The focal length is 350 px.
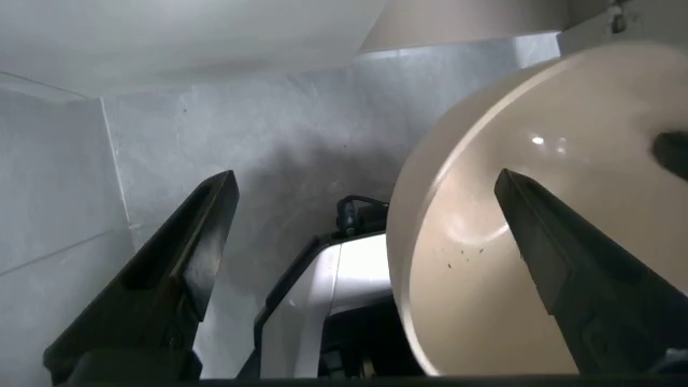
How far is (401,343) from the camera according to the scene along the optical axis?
1.754 ft

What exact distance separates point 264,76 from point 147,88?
0.211 metres

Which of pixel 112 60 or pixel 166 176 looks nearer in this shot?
pixel 112 60

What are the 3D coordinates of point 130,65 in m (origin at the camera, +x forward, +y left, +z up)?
(0.412, 0.252, 0.158)

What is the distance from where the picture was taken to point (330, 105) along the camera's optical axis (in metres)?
0.687

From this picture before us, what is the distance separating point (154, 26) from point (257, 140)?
1.164ft

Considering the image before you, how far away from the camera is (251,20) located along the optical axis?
0.348 meters

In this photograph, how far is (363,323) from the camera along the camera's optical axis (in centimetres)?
51.0

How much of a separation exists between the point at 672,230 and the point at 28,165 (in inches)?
24.33

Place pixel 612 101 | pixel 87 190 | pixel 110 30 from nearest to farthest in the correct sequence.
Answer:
pixel 612 101 < pixel 110 30 < pixel 87 190

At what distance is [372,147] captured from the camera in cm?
71.1

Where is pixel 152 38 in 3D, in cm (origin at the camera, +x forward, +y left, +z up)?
(34.8, 19.1, 16.0)

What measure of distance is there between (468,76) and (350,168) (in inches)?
12.22

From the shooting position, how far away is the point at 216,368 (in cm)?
73.1

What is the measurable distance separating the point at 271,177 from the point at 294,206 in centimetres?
7.3

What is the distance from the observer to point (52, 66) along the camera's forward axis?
37.8cm

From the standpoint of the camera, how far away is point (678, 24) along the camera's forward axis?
43.7 centimetres

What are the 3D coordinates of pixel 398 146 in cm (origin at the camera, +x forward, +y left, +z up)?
(71.9, -11.4, 10.5)

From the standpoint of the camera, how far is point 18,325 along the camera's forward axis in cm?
39.1

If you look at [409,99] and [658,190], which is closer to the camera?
[658,190]

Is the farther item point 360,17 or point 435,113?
point 435,113

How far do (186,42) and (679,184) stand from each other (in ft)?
1.370

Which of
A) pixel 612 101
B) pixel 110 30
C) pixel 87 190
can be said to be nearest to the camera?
pixel 612 101
